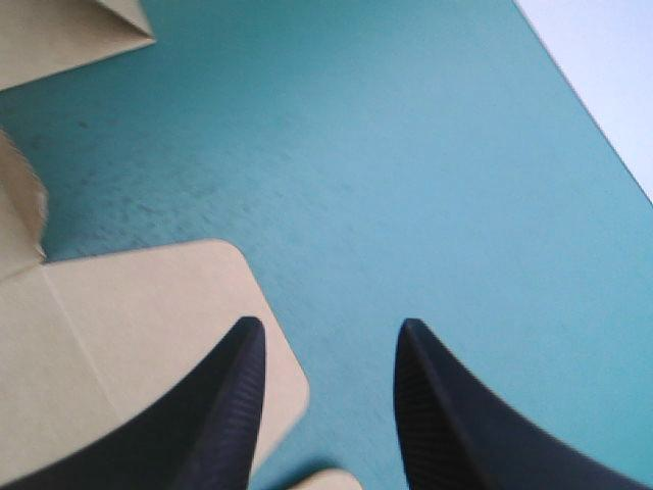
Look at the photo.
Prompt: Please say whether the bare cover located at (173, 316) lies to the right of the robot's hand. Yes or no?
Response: no

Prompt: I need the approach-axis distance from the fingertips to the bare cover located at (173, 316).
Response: 147 mm

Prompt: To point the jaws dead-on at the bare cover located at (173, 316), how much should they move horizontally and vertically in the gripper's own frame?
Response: 88 mm left, 80 mm down

